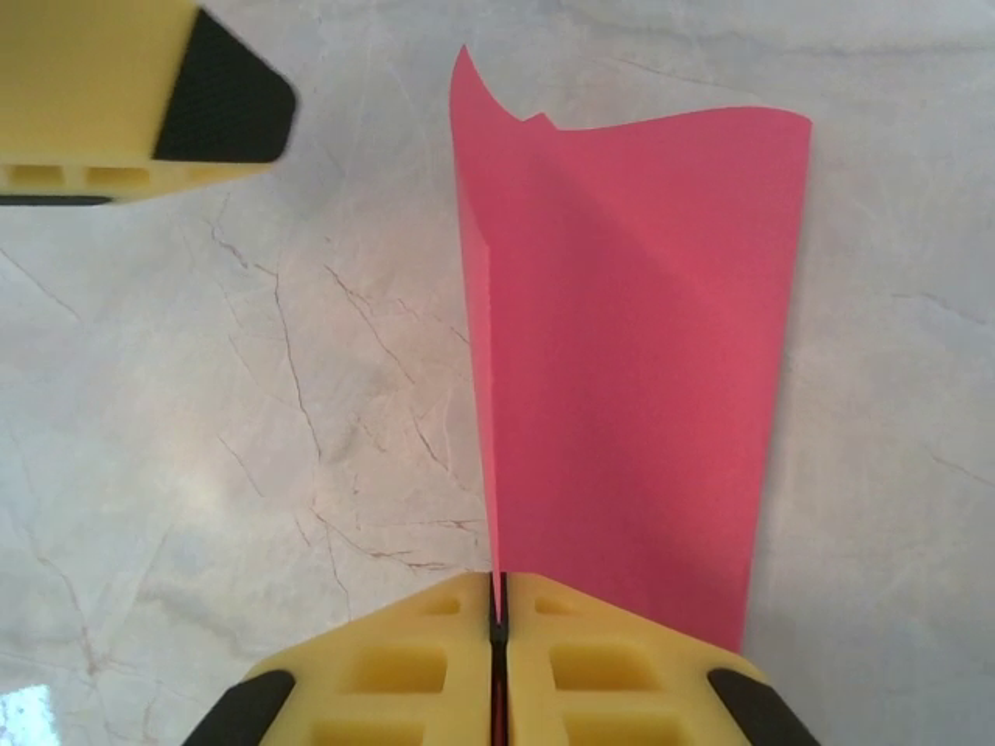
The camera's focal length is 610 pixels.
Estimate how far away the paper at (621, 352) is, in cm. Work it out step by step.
Real span ≈ 6.5 cm
Edge pixels: (470, 331), (775, 374)
Apparent span = √((775 - 470)² + (374 - 331)²) = 308 px
Distance = focal length · real span / apparent span = 610 · 6.5 / 308 = 12.9 cm
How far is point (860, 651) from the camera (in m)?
0.09
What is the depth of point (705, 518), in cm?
10.8
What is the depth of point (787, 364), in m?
0.12
